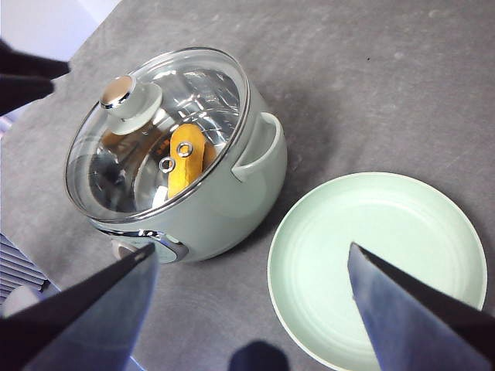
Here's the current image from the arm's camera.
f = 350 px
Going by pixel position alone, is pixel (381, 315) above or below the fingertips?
In the picture, pixel (381, 315) is below the fingertips.
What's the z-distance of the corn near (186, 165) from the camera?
The distance from the camera to the corn near (186, 165) is 0.417m.
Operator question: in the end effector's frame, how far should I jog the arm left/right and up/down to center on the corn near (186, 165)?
The in-plane displacement from the gripper axis to the corn near (186, 165) amounts to 0.079m left and 0.058m down.
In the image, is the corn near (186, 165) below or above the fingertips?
The corn near (186, 165) appears above the fingertips in the image.
